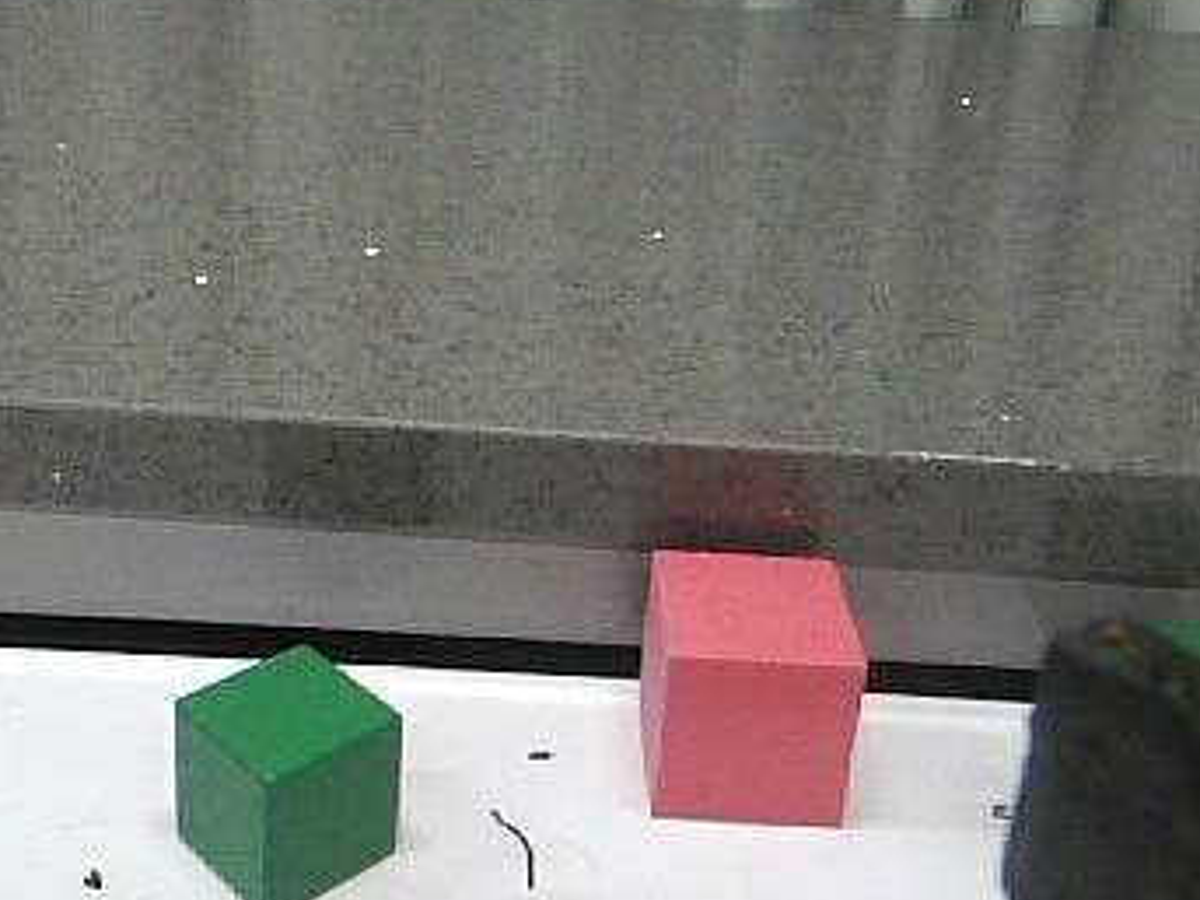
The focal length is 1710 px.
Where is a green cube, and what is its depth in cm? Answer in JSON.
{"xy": [288, 754], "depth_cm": 47.5}
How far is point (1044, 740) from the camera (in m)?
0.10
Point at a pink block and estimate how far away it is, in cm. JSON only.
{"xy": [757, 667], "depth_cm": 50.9}
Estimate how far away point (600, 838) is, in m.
0.52
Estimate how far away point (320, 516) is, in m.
0.58
